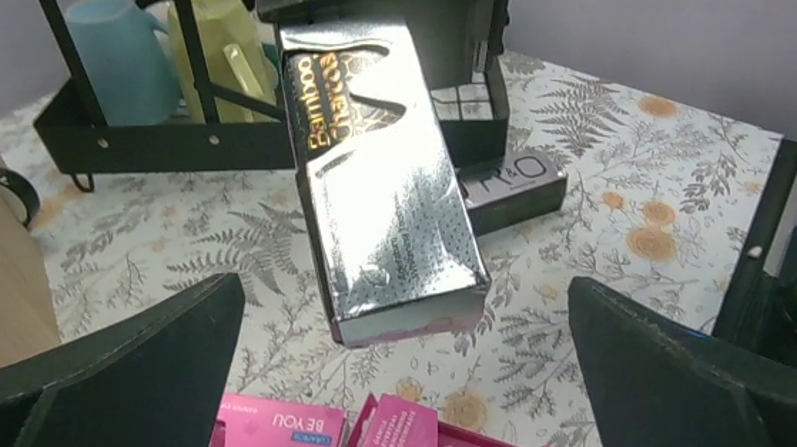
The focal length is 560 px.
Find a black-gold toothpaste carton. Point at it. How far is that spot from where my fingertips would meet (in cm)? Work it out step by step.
Where the fingertips would meet: pixel (404, 289), depth ≈ 14.9 cm
Black-gold toothpaste carton: pixel (399, 265), depth ≈ 16.2 cm
Ahead = object depth - fingertip depth = 16.2 - 14.9 = 1.3 cm
Right of the fingertips ≈ -0.1 cm
Down from the fingertips ≈ -0.5 cm
Straight-line distance = sqrt(ahead^2 + right^2 + down^2) = sqrt(1.3^2 + (-0.1)^2 + (-0.5)^2) = 1.4 cm
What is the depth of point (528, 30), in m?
0.709
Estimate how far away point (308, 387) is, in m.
0.368
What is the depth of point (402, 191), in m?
0.172
